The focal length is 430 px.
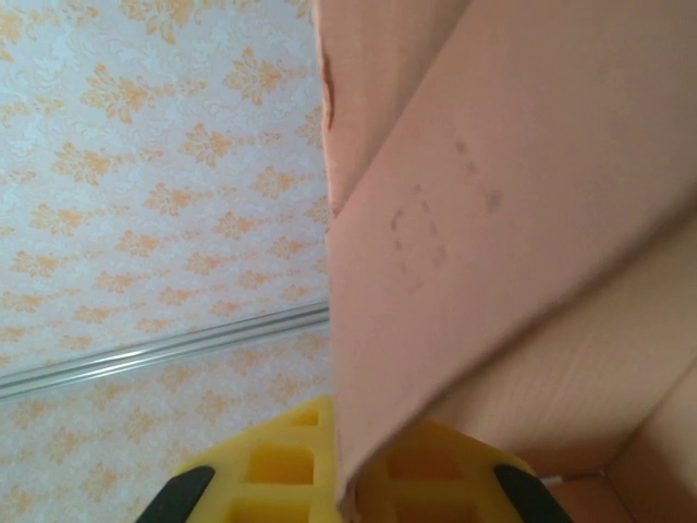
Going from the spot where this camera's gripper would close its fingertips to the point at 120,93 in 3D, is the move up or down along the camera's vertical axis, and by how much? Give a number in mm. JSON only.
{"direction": "up", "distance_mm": 183}

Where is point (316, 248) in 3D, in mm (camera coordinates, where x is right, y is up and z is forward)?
(-56, 14, 656)

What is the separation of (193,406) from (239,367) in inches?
3.87

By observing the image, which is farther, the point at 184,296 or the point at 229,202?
the point at 184,296

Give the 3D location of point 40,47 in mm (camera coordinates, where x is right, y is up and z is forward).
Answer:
(-246, 166, 332)

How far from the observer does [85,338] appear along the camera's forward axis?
0.69 meters

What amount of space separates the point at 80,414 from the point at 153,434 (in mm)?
133

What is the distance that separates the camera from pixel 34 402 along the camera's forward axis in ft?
2.37

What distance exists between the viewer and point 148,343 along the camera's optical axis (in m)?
0.76

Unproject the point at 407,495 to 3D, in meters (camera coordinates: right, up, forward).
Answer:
(0.007, -0.032, 0.057)

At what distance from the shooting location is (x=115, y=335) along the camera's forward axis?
2.334 feet

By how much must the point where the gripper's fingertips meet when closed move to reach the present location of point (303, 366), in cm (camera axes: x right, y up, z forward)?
(-9.1, -16.3, 68.3)

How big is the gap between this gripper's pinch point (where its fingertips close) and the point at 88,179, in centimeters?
46.4

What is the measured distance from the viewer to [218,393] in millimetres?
743

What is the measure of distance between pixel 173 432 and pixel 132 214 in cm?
40.1

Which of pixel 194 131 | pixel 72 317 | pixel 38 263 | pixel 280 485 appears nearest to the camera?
pixel 280 485

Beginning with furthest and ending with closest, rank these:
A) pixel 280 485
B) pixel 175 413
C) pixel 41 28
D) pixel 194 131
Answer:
pixel 175 413, pixel 194 131, pixel 41 28, pixel 280 485

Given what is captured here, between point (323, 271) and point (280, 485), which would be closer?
point (280, 485)

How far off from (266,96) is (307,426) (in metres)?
0.40

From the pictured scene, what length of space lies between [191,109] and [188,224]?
6.91 inches

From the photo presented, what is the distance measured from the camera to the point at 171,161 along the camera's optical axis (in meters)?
0.46

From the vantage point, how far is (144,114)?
1.317ft

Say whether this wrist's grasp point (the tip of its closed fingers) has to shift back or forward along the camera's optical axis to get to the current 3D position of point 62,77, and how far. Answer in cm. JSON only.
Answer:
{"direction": "forward", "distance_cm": 26.2}

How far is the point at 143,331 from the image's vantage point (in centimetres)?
72.7

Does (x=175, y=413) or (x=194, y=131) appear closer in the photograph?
(x=194, y=131)

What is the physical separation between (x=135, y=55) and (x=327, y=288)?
1.608 ft

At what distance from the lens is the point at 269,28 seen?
0.36 m
